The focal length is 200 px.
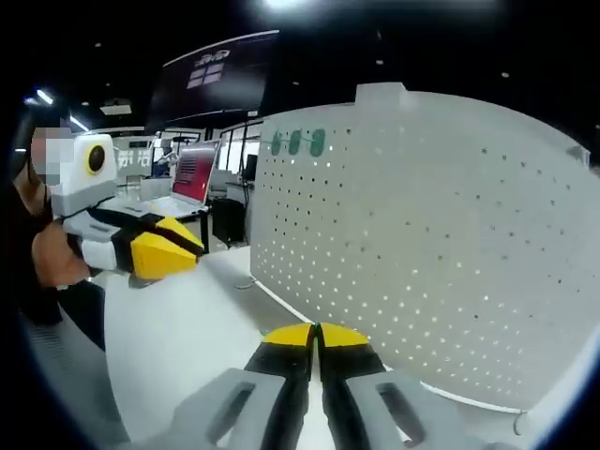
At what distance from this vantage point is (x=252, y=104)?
47.6 centimetres

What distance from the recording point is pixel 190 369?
0.19 metres

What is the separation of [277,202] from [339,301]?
20.9cm

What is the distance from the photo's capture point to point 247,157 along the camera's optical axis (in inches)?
103.54

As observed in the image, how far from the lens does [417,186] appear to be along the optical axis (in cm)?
20.0

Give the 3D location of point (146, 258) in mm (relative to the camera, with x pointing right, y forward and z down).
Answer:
(-105, 93, 18)

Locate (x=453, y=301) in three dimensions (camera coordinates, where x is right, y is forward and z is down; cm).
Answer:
(16.9, 18.0, 8.5)

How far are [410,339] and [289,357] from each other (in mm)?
235

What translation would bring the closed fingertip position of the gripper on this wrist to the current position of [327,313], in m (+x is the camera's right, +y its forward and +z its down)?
(0.016, 0.188, 0.088)

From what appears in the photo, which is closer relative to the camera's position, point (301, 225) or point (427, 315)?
point (427, 315)

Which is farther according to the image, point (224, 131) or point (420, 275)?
point (224, 131)

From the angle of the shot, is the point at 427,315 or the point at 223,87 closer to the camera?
the point at 427,315

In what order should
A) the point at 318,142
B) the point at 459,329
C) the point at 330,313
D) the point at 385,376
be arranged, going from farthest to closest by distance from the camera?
1. the point at 330,313
2. the point at 318,142
3. the point at 459,329
4. the point at 385,376

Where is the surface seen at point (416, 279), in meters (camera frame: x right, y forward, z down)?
(0.128, 0.212, 0.061)

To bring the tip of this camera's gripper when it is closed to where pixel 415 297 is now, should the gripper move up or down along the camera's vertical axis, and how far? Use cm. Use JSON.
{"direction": "down", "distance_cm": 3.0}

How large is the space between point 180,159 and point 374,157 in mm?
886

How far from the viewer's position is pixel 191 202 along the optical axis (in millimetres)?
642

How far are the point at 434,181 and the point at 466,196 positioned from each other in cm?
4.1

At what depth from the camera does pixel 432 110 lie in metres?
0.17

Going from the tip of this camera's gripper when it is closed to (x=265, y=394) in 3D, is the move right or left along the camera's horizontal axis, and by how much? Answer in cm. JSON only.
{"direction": "left", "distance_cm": 2.6}

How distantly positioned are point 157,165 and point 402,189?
5.28m

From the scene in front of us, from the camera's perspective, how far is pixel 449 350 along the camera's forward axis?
0.587 ft

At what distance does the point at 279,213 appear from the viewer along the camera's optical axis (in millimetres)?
363

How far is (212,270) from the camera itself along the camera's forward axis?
18.58 inches

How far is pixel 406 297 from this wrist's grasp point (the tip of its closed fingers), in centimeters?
14.9

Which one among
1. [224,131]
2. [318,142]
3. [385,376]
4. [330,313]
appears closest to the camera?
[385,376]

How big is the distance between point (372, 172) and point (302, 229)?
5.92 inches
